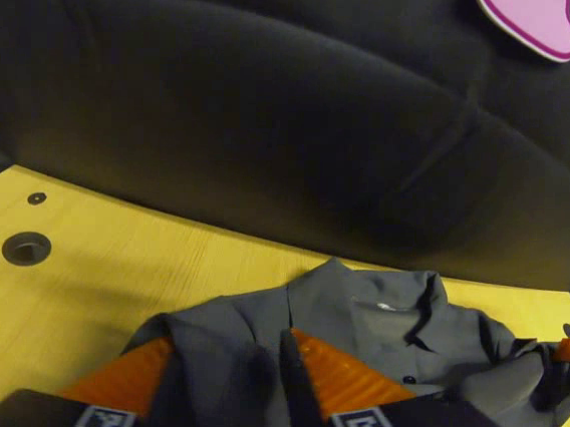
Give the depth of the spot at 396,183 relative to the camera.
A: 26.7 cm
B: 13.6 cm
C: 19.1 cm
D: 9.7 cm
=> A: 26.7 cm
Give the range difference of the spot at 311,248 relative to the spot at 70,324.
A: 8.0 cm
B: 15.8 cm
C: 31.3 cm
D: 4.0 cm
=> B: 15.8 cm
If I'm looking through this camera, how far away is the spot at 37,228?
A: 11.6 cm
B: 5.3 cm
C: 25.5 cm
D: 56.2 cm
=> C: 25.5 cm
is the camera less than 48 cm away from the spot at 201,110
A: No
B: Yes
=> B: Yes
Which is at less depth: the spot at 380,87 or the spot at 335,164?
A: the spot at 380,87
B: the spot at 335,164
=> A: the spot at 380,87
